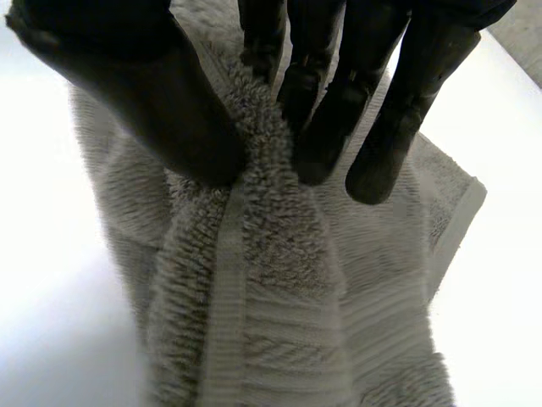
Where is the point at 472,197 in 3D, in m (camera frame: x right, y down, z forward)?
(0.172, -0.003, 0.277)

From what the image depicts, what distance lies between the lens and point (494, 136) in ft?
1.449

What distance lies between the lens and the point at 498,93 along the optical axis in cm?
49.9

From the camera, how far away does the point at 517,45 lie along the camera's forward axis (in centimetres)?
56.1

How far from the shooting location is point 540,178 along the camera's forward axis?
0.427m

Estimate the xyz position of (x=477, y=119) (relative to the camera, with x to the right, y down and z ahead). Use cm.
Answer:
(28.4, -11.1, 44.9)

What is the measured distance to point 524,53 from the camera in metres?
0.554

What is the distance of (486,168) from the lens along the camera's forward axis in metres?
0.402

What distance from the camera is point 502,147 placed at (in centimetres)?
43.4

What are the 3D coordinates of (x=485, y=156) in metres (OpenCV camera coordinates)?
(0.272, -0.055, 0.413)

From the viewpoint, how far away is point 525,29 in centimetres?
54.8

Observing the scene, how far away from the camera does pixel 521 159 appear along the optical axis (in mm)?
434
